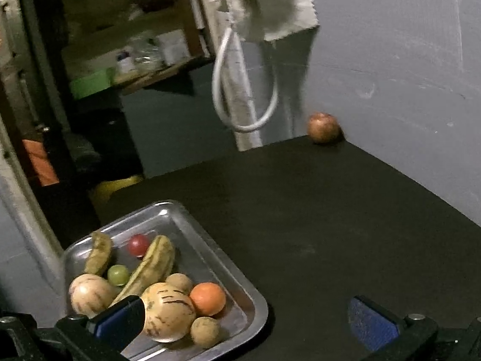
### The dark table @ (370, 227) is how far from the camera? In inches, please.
14.3 in

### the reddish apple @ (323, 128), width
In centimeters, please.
6.8 cm

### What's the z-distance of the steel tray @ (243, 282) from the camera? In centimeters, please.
31.1 cm

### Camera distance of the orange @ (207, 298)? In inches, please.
11.4 in

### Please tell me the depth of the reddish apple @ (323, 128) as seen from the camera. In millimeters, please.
572 mm

